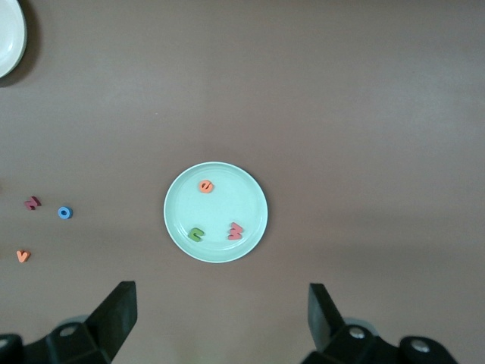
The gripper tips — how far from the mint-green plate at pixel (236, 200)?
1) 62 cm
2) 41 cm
2) 41 cm
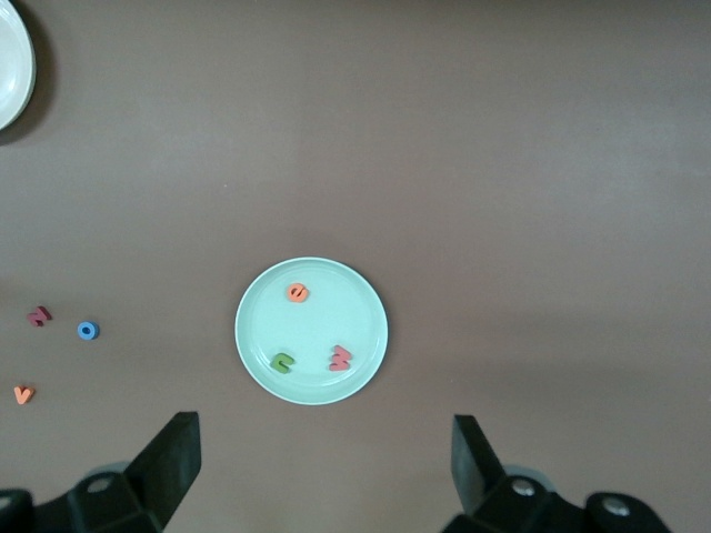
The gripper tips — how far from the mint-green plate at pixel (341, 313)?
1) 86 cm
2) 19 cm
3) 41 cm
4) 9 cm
3) 41 cm
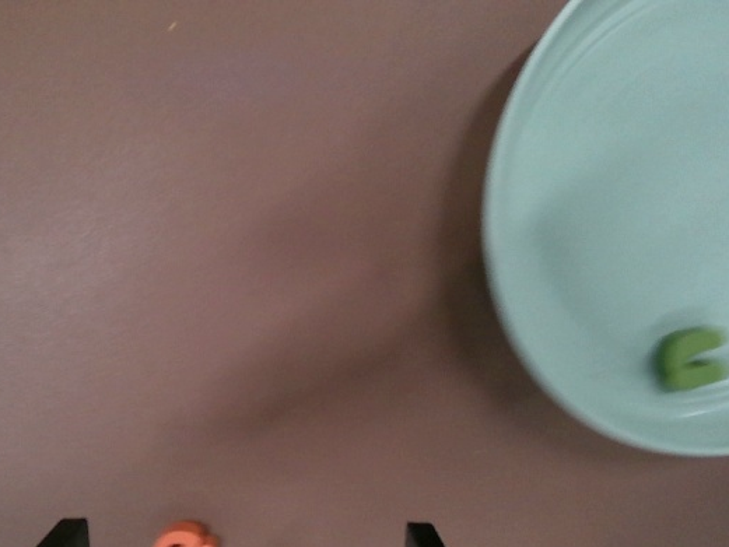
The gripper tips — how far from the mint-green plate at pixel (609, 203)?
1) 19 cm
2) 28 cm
1) 19 cm
